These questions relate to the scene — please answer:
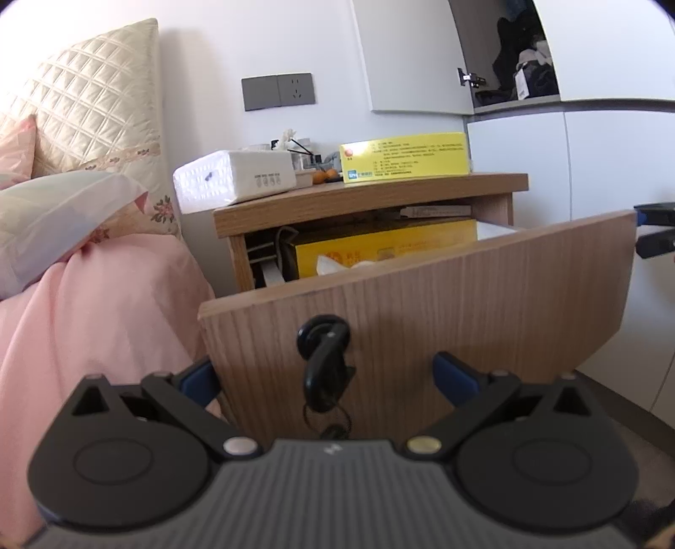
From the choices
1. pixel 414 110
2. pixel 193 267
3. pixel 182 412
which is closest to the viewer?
pixel 182 412

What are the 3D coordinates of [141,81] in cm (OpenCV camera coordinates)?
(-38.5, -39.7, 43.7)

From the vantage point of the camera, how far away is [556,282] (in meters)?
0.167

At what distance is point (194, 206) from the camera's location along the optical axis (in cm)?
31.8

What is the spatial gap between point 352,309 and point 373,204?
19.8cm

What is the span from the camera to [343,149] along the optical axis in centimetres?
38.4

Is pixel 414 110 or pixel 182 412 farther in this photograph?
pixel 414 110

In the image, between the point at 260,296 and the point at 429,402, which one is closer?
the point at 260,296

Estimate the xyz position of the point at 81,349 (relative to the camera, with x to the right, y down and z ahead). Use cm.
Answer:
(-14.6, 4.0, 13.2)

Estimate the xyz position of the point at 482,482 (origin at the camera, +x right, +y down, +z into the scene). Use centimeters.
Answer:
(2.8, 3.9, 4.6)

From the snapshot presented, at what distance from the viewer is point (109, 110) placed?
413 millimetres

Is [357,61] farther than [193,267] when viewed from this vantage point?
Yes

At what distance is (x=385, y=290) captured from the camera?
0.437 ft

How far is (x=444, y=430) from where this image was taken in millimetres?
66

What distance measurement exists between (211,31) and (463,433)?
86.8 centimetres

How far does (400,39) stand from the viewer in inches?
26.23

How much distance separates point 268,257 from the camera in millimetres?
341

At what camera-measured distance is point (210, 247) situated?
675 mm

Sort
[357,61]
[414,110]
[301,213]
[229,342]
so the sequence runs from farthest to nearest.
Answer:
[414,110], [357,61], [301,213], [229,342]

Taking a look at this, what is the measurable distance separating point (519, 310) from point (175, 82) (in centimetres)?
78.5

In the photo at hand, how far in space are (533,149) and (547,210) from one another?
0.159 metres

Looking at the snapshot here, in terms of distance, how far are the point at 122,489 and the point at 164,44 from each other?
85.4cm

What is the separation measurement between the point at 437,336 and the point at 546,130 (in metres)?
0.736
